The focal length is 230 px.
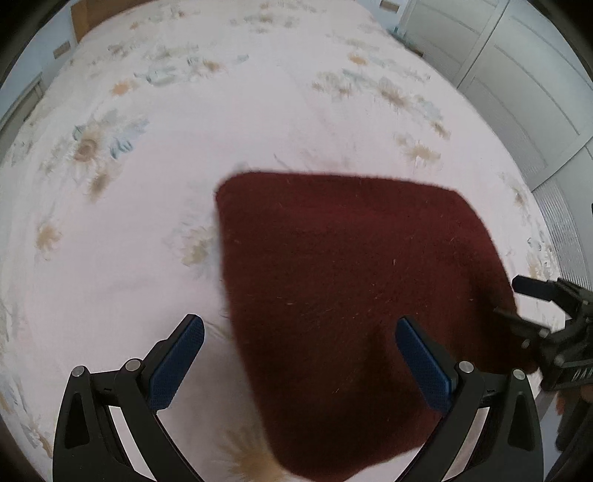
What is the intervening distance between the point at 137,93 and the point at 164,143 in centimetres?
21.4

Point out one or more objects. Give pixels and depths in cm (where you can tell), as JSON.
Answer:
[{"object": "dark red knitted garment", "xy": [351, 296]}, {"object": "pale floral bedsheet", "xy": [167, 167], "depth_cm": 21.8}]

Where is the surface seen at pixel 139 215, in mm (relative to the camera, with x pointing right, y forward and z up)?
(-164, 194, 36)

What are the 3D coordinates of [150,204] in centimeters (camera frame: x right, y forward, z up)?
(-15.4, 20.0, 4.8)

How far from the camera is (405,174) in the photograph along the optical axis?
26.6 centimetres

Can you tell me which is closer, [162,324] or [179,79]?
[162,324]

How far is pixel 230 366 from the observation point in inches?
6.44

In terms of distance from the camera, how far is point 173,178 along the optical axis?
0.215 meters

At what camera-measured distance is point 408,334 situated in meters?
0.099

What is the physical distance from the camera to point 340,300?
134mm

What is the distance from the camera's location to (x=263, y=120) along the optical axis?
0.868 feet

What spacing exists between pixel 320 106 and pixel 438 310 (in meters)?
0.307

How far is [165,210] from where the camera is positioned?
20.0cm

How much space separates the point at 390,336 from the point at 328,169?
191 millimetres

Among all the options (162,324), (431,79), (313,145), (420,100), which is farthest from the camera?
(431,79)

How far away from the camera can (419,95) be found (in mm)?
387

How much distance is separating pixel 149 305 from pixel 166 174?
14.1 cm

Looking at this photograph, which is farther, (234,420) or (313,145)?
(313,145)
